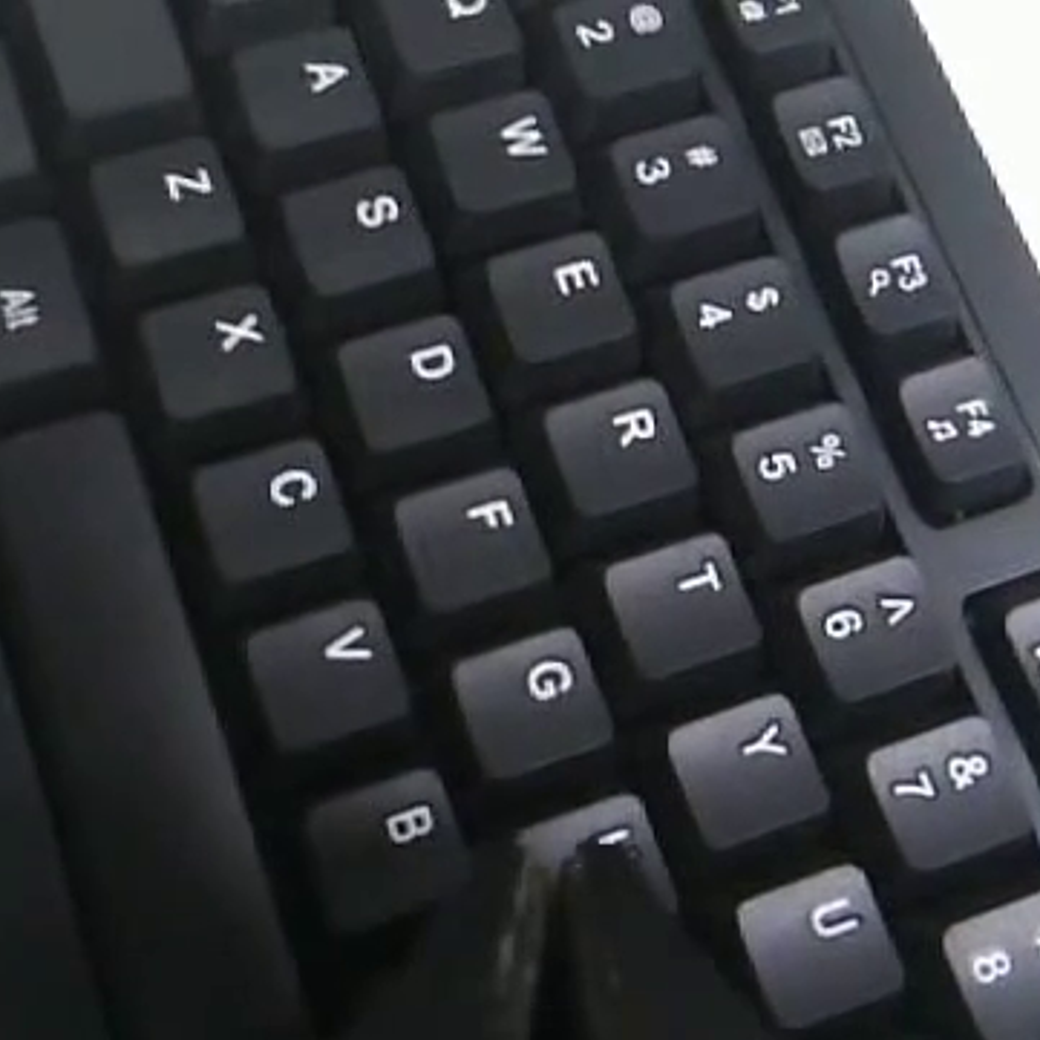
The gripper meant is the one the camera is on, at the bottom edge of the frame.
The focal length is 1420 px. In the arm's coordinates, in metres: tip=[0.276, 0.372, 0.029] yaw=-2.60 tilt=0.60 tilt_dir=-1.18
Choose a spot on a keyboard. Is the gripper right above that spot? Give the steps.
Keyboard: pixel (367, 436)
Going straight down, the gripper lands at: (516, 1015)
Error right in the image ≈ -0.017 m
Error up in the image ≈ 0.061 m
Image right, in the arm's axes = (cos(yaw), sin(yaw)) = (cos(-2.60), sin(-2.60)) = (-0.857, -0.516)
Image up, in the arm's axes = (-sin(yaw), cos(yaw)) = (0.516, -0.857)
Move = error right · image right + error up · image up = -0.017 · (-0.857, -0.516) + 0.061 · (0.516, -0.857) = (0.046, -0.044) m
Target = tip + move = (0.276, 0.372) + (0.046, -0.044) = (0.322, 0.328) m
Distance to move = √(0.046² + (-0.044)²) = 0.064 m
Lined up (within 0.02 m)? 0.064 ≥ 0.02, so no
